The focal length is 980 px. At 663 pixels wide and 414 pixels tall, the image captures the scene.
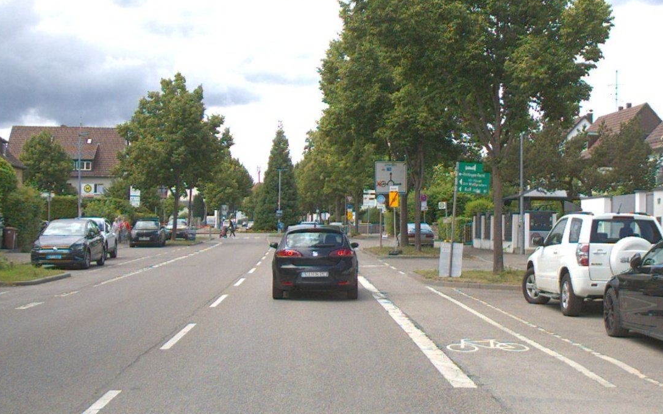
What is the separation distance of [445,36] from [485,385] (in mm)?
15895

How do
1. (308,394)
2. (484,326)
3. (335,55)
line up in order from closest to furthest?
1. (308,394)
2. (484,326)
3. (335,55)

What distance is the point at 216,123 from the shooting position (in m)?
69.1

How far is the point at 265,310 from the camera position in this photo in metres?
17.3

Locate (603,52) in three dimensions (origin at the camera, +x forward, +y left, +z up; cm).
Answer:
(2317, -641, 347)

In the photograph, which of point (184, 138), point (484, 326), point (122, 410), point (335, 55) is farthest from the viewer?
point (184, 138)

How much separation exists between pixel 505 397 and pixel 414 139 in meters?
35.1

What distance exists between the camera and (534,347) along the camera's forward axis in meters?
12.0

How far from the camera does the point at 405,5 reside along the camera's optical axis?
24366mm

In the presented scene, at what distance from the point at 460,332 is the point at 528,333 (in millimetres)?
937

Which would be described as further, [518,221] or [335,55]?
[335,55]

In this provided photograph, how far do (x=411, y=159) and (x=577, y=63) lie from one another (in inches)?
804

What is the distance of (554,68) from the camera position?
79.2 ft

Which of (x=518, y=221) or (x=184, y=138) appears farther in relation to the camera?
(x=184, y=138)

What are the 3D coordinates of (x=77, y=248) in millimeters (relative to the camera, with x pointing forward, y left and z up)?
(31696, 8173, -1268)

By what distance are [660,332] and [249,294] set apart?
11.2m

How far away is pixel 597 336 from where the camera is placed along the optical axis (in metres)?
13.2

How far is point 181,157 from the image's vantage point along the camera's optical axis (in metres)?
67.1

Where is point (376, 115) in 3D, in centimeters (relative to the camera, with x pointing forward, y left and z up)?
(4374, -202, 385)

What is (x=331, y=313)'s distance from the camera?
16562 millimetres

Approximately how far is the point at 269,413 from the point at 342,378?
1.90 m

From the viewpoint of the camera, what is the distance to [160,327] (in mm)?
14652

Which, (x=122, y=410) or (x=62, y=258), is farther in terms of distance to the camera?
(x=62, y=258)
